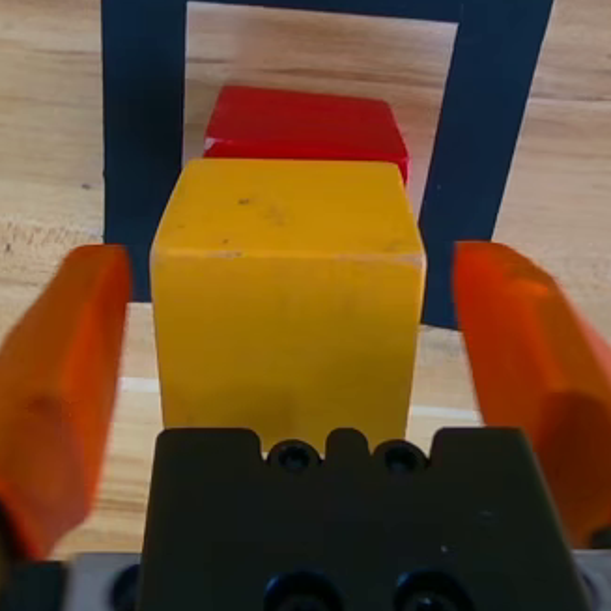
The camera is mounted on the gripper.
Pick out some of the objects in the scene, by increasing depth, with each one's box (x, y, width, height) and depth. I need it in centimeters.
- yellow block: [151, 159, 275, 289]; 11.3 cm
- red block: [204, 86, 205, 97]; 15.3 cm

